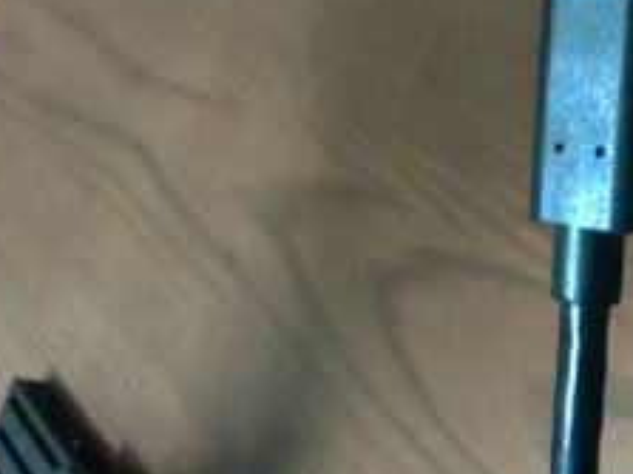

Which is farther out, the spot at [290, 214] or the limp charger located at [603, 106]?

the spot at [290, 214]

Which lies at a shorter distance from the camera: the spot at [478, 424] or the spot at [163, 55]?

the spot at [478, 424]

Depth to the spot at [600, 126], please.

8.4 centimetres

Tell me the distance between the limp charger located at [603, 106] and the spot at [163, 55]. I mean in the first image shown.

54.6 centimetres

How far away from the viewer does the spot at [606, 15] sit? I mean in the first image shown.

8.3 centimetres

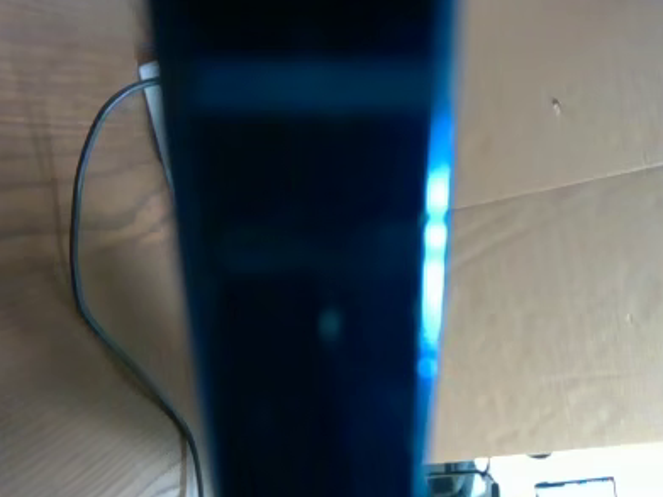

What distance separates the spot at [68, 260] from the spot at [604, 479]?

277.8 centimetres

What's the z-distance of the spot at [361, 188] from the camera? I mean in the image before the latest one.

42.8 centimetres

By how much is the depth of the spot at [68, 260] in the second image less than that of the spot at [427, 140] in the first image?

5.6 centimetres

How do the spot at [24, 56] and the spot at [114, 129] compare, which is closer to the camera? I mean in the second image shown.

the spot at [24, 56]

